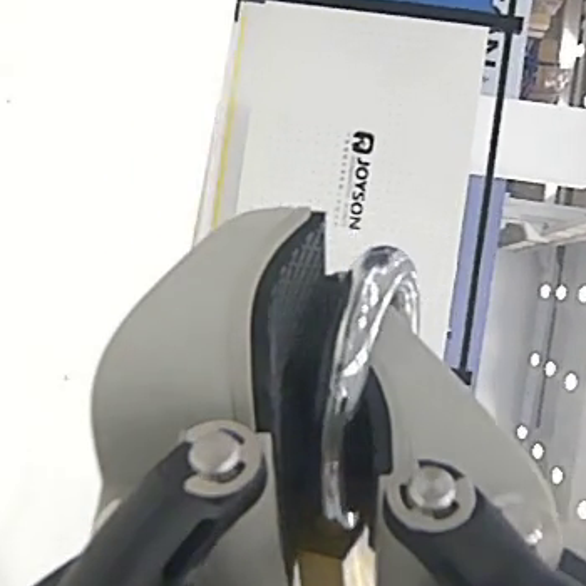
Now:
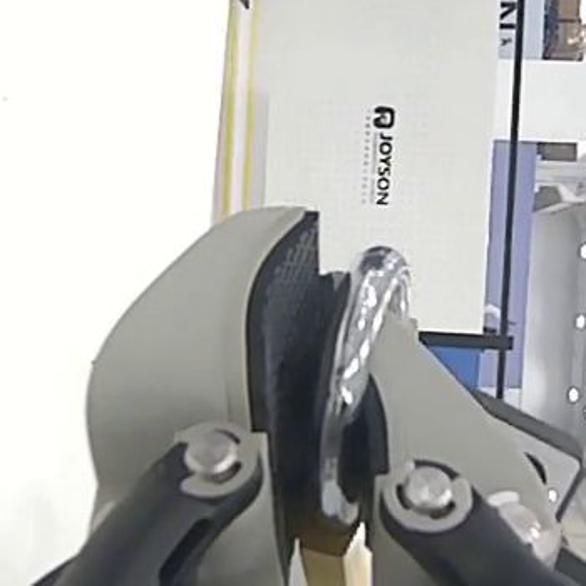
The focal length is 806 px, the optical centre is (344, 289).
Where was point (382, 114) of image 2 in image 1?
[361, 139]
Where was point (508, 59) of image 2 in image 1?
[488, 96]
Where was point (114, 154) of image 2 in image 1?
[109, 166]
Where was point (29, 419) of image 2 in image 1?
out of view
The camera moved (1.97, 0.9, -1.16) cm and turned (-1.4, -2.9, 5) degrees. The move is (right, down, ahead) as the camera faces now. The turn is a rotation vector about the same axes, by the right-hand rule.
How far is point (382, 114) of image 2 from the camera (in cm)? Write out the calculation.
In image 1: (361, 139)
Lens distortion: small
Corrected for the turn = (361, 139) rotated by (1.4, 2.9, -5) degrees = (388, 116)
Shift in x = 388 - 382 = 6 px, too small to triangulate
Depth ≈ 304.5 cm
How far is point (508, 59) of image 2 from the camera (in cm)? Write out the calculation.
In image 1: (488, 96)
Lens distortion: small
Corrected for the turn = (488, 96) rotated by (1.4, 2.9, -5) degrees = (513, 59)
Shift in x = 513 - 508 = 5 px, too small to triangulate
Depth ≈ 306.0 cm
